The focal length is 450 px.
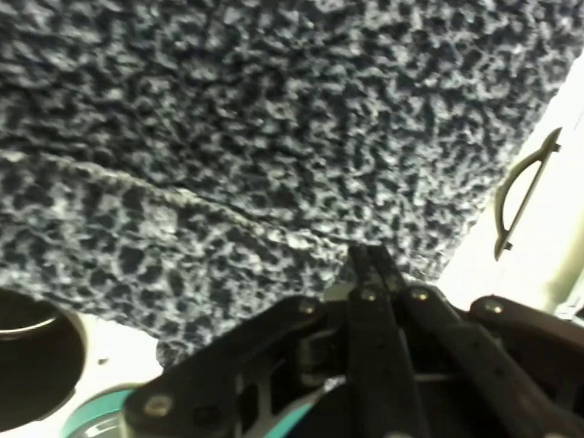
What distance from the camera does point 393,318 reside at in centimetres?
11.3

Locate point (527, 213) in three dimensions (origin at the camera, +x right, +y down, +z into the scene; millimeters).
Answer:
(221, -5, 425)

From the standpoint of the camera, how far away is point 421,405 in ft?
0.257

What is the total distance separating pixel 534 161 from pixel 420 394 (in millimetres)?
387

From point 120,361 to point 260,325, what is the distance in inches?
11.96

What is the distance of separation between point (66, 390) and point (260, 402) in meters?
0.231

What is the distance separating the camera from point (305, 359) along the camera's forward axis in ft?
0.397

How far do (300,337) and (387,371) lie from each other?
2.9cm

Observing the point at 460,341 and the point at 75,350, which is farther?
the point at 75,350

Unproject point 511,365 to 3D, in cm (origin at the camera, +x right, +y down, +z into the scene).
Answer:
(4.4, 3.0, 9.1)

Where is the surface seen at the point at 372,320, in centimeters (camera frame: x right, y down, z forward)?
(2.0, 2.5, 11.0)

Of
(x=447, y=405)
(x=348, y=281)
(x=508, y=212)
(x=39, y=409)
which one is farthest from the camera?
(x=508, y=212)

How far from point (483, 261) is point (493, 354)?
422 mm

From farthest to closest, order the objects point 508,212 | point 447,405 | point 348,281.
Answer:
point 508,212 > point 348,281 > point 447,405

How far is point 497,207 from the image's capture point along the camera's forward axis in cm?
43.0

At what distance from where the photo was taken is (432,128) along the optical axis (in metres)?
0.213

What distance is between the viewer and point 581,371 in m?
0.102

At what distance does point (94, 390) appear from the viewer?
1.219 feet

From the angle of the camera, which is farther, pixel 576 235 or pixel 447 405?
pixel 576 235

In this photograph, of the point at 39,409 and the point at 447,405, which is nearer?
the point at 447,405

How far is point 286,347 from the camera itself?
109 mm

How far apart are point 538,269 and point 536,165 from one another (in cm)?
16.8

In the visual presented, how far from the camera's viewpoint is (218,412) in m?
0.086
